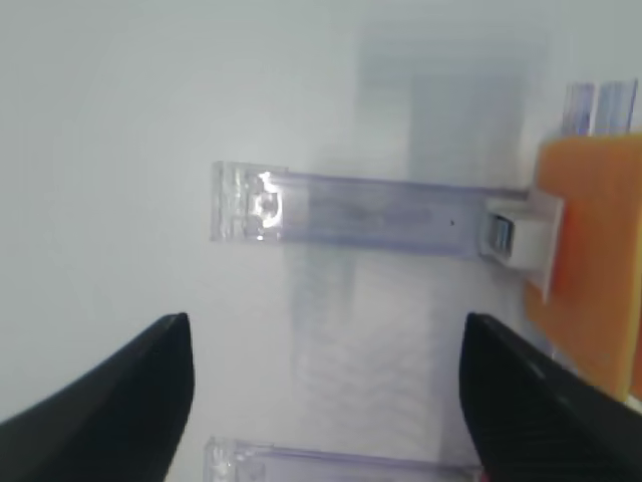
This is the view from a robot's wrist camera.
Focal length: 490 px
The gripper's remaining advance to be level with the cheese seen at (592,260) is 5.0 centimetres.
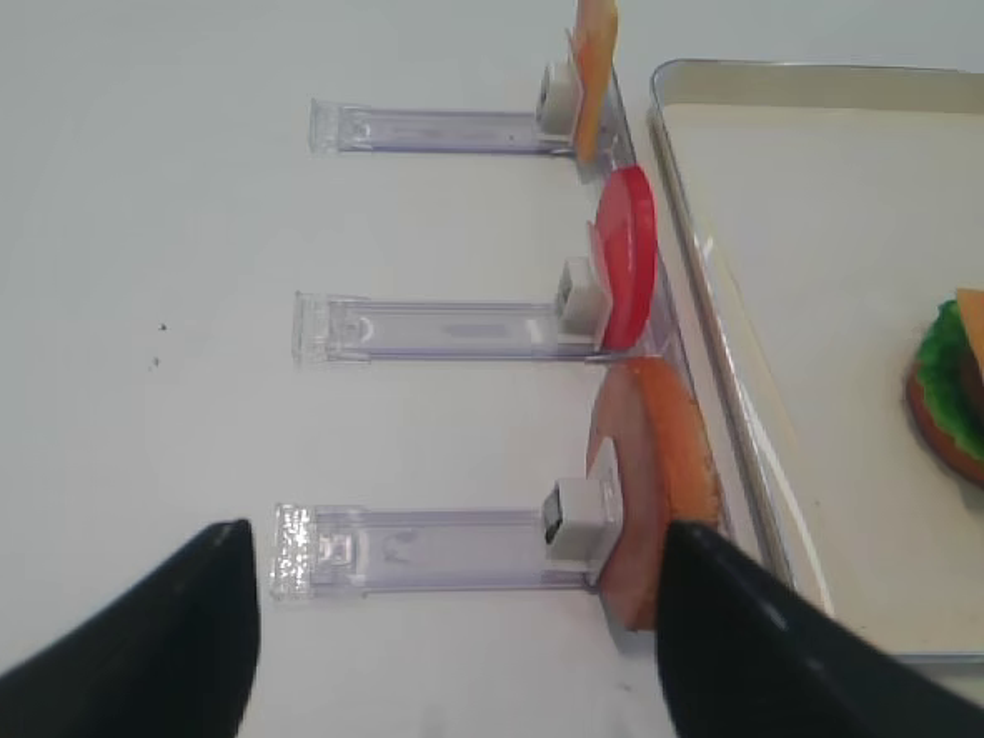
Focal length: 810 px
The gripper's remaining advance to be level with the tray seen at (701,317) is 29.2 centimetres.
